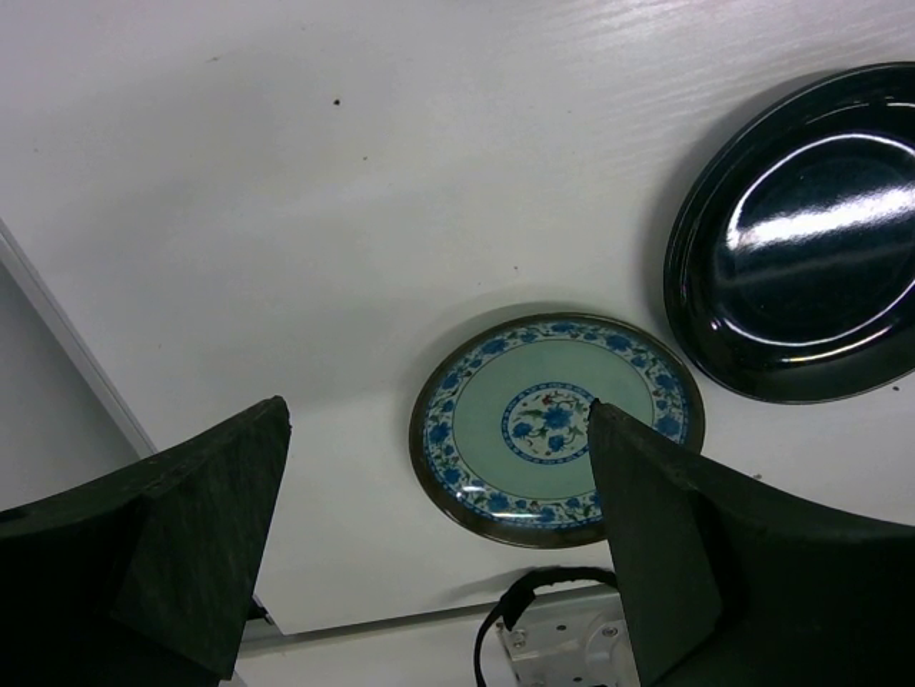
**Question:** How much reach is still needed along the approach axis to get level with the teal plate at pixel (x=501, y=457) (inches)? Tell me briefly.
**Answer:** Roughly 2.8 inches ahead of the tips.

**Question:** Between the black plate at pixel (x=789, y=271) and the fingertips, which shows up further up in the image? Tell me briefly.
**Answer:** In the image, the black plate at pixel (x=789, y=271) appears further up.

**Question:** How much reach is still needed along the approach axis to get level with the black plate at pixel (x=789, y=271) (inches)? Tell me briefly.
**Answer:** Roughly 4.1 inches ahead of the tips.

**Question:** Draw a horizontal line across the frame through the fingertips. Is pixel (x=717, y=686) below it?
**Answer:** Yes.

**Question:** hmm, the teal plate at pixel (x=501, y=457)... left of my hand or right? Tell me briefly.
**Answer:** From what I can see, right.

